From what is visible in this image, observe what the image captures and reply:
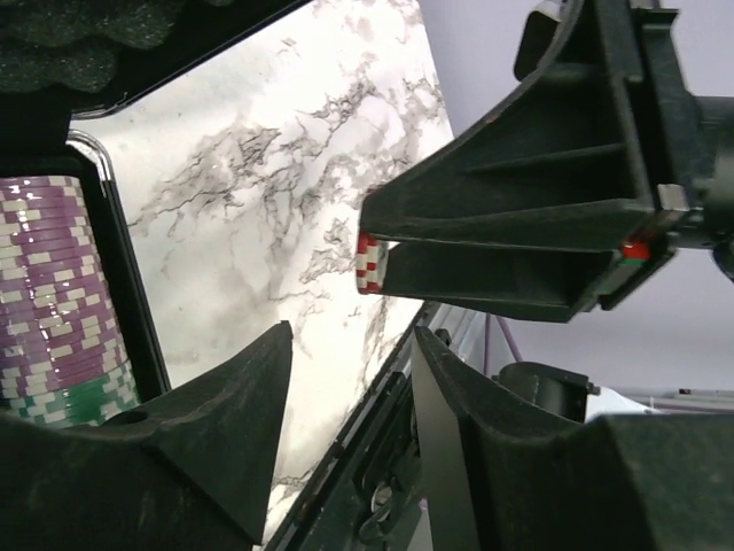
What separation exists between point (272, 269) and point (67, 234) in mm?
146

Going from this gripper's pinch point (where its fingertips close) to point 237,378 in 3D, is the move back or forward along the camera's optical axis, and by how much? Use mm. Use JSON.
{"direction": "back", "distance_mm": 51}

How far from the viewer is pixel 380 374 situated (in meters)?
0.39

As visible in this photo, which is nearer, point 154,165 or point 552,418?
point 552,418

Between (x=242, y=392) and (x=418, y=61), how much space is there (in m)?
0.47

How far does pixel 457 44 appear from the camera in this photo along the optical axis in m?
0.51

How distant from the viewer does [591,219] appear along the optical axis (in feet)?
0.40

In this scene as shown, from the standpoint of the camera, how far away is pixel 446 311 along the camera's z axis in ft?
1.65

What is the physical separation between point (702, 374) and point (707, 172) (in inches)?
23.49

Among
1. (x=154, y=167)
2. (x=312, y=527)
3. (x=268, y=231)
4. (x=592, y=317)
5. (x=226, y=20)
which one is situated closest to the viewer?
(x=226, y=20)

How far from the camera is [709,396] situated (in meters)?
0.59

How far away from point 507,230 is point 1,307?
0.15 meters

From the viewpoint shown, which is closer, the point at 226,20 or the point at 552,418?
the point at 552,418

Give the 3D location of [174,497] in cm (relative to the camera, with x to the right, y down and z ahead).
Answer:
(-2.7, 3.0, 6.2)

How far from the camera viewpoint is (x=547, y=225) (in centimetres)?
12.8

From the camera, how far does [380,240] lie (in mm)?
143

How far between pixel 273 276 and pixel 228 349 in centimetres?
5.6

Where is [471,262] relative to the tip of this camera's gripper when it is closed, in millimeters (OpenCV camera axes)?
(48, -26, 33)

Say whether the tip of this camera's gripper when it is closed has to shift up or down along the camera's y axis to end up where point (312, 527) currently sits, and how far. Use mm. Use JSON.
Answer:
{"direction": "down", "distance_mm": 151}

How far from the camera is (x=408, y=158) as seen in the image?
17.66 inches

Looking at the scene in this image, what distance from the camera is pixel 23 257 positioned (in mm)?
135

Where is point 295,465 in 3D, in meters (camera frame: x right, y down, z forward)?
(-0.049, 0.121, 0.295)

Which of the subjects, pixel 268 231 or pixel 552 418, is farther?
pixel 268 231

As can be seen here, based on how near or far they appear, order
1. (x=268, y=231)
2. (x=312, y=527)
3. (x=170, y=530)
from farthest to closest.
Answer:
(x=312, y=527)
(x=268, y=231)
(x=170, y=530)

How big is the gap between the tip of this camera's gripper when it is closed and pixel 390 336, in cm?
25.7

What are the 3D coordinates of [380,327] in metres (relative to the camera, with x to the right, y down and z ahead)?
(0.009, 0.040, 0.389)

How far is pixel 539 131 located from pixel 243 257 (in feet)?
0.59
